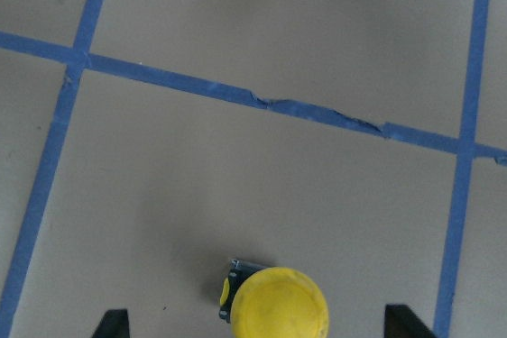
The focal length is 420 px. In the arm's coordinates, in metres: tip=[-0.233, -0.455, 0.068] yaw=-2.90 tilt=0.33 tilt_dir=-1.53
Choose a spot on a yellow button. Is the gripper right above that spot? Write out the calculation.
Yellow button: pixel (280, 316)
Spot straight below the gripper: (252, 315)
Gap right in the picture ~ 0.010 m
Gap up in the picture ~ 0.000 m
Picture right, in the arm's axes = (cos(yaw), sin(yaw)) = (cos(-2.90), sin(-2.90)) = (-0.971, -0.239)
Picture up, in the arm's axes = (-sin(yaw), cos(yaw)) = (0.239, -0.971)
Move = gap right * picture right + gap up * picture up = 0.010 * (-0.971, -0.239) + 0.000 * (0.239, -0.971) = (-0.010, -0.002) m
Goal = tip + move = (-0.233, -0.455) + (-0.010, -0.002) = (-0.243, -0.457) m
Length of the move = sqrt((-0.010)**2 + (-0.002)**2) = 0.010 m
Lined up (within 0.02 m)? 0.010 < 0.02, so yes
